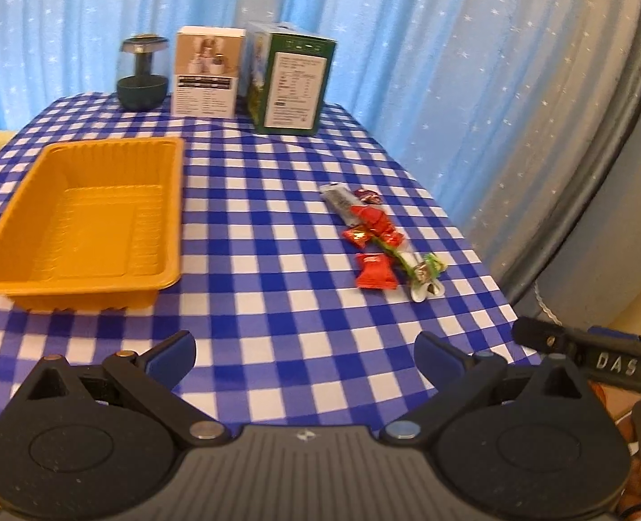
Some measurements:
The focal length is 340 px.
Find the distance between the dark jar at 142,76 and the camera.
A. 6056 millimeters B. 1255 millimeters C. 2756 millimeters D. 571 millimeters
D
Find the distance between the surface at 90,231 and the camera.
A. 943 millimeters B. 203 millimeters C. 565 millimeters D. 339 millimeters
D
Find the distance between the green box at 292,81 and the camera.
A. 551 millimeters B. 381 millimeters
A
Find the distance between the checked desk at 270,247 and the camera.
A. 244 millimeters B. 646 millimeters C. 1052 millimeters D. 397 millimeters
D
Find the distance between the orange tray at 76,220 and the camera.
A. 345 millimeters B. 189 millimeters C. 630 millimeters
A
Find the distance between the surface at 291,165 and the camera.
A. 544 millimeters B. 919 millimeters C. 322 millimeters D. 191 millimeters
A
